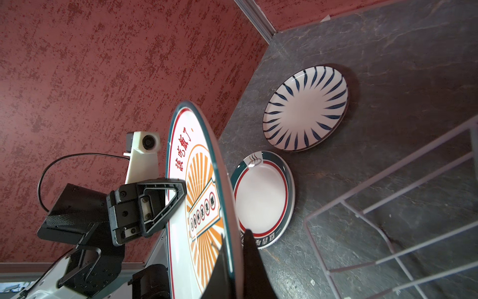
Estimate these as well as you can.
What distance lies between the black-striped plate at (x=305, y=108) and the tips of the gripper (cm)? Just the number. 35.4
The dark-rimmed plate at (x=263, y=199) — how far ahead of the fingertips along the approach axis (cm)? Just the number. 22.2
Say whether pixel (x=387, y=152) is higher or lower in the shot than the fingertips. higher
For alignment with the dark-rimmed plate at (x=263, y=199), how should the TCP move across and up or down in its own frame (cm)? right: 6.3, then down: 18.3
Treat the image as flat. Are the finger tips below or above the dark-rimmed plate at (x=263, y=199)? below
